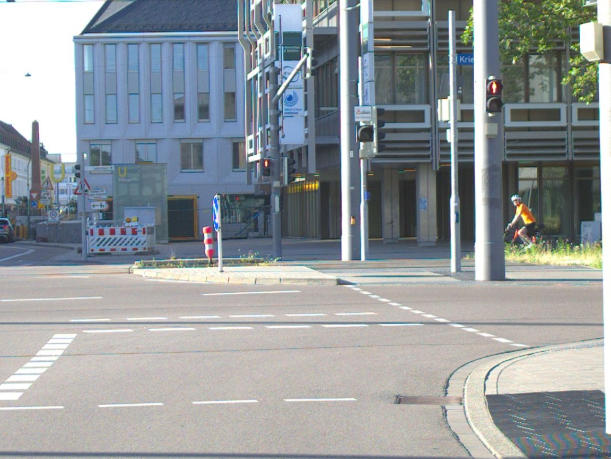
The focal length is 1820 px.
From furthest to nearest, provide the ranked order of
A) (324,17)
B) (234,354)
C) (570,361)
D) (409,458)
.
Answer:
1. (324,17)
2. (234,354)
3. (570,361)
4. (409,458)

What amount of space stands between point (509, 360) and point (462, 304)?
7.62 meters

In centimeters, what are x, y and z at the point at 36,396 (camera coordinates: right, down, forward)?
(-206, 127, 1394)

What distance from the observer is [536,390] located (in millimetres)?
14336

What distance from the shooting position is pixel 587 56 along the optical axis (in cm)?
6654

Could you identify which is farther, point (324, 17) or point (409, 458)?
point (324, 17)

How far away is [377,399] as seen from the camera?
1378cm

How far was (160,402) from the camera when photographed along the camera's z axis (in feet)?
44.6

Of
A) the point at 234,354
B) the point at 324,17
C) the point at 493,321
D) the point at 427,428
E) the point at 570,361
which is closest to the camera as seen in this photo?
the point at 427,428

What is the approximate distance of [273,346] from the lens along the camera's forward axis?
1872 centimetres

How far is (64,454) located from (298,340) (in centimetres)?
863

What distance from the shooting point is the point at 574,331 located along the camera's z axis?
2040 cm

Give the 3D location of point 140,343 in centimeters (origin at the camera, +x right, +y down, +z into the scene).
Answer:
(-173, 119, 1898)

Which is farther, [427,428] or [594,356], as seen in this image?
[594,356]

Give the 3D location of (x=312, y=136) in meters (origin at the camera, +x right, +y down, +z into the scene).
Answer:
(0.27, -3.38, 66.90)

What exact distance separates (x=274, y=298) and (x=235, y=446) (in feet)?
48.2

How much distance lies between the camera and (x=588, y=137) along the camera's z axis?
66.5 m

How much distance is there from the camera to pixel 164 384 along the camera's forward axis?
48.5ft

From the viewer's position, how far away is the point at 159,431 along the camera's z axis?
1186 cm

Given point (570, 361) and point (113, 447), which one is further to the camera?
point (570, 361)

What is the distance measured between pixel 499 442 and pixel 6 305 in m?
14.5

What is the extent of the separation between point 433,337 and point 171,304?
20.3 ft

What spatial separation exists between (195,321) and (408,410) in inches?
367
